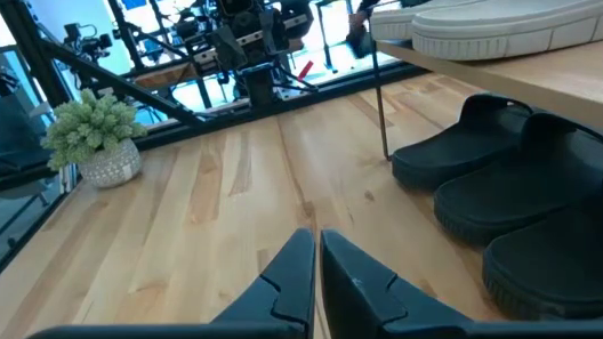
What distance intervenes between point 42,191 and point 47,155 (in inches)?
6.77

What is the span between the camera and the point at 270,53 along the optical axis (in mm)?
536

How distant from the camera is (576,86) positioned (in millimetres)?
184

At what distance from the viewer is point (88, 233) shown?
47.3 centimetres

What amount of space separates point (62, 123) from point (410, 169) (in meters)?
0.490

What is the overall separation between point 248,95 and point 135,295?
47.2 cm

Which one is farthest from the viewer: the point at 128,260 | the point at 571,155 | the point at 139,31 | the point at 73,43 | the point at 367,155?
the point at 139,31

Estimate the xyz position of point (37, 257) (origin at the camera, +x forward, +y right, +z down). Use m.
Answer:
(0.445, -0.330, 0.110)

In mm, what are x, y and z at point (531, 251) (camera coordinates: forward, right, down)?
(250, 154, 55)

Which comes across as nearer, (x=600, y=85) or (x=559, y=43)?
(x=600, y=85)

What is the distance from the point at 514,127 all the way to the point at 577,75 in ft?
0.740

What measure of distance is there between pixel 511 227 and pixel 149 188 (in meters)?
0.479

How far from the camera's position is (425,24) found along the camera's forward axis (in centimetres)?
24.7

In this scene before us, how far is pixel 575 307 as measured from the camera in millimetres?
207

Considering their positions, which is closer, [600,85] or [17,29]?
[600,85]

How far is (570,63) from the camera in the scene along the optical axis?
21.1cm

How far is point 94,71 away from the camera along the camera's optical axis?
0.668 meters

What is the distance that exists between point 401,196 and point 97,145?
1.414ft

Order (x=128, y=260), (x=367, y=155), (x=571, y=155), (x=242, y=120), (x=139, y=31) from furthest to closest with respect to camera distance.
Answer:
(x=139, y=31)
(x=242, y=120)
(x=367, y=155)
(x=128, y=260)
(x=571, y=155)

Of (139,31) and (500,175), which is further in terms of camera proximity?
(139,31)

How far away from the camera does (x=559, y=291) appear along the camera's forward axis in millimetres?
215

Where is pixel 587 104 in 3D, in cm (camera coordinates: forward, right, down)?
(17.1, 12.9, -2.9)

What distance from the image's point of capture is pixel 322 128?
0.618 m
